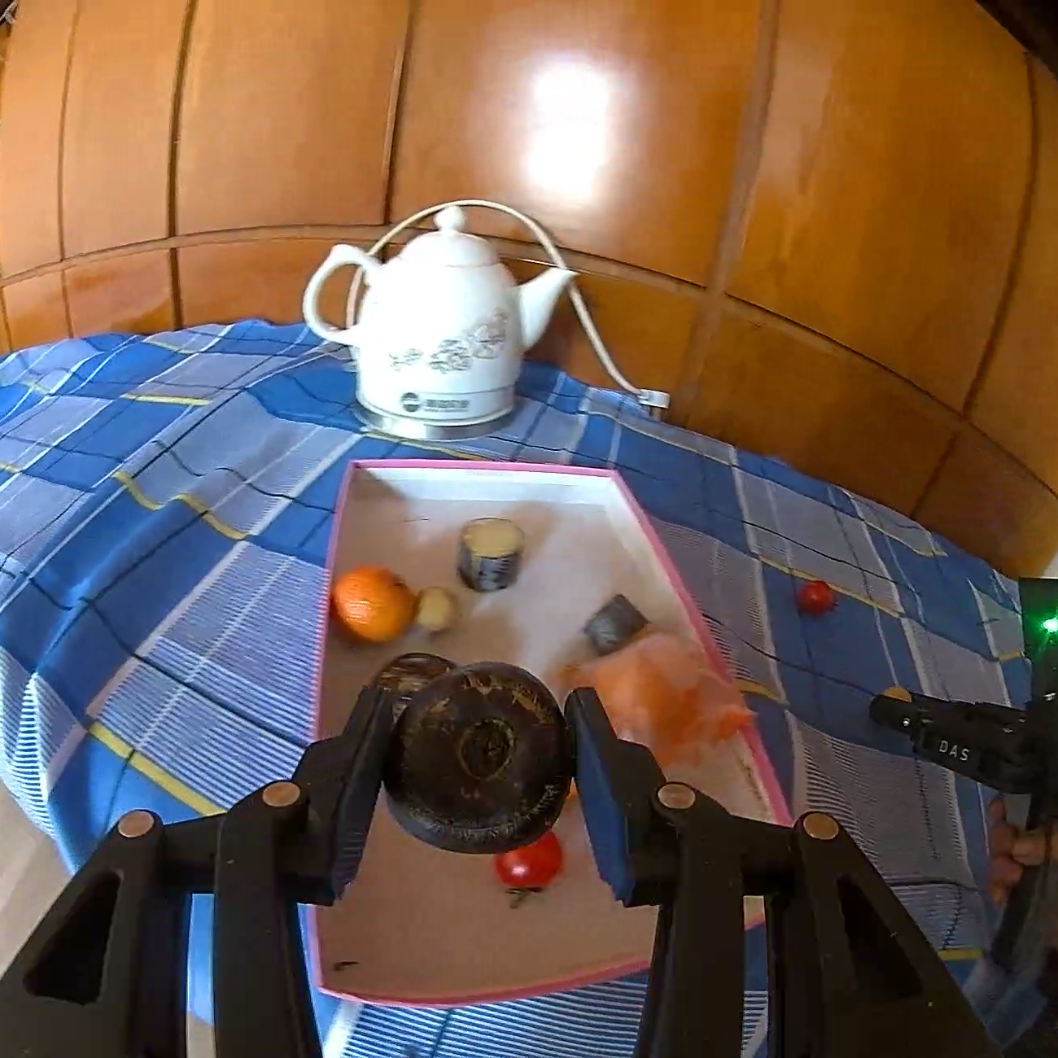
(1) Is it wrong to say the small red fruit at (816, 596) isn't to the right of the orange at (373, 604)?
Solution: yes
(2) If the box drawn around the small red fruit at (816, 596) is expanded until it covers the orange at (373, 604) too, which vertical edge of the box stays where it was, the left or right one?
Solution: right
(3) Would `dist(the round dark brown fruit at (482, 758)) > dist(the small red fruit at (816, 596))` evaluate to true, with dist measured from the camera?
Solution: no
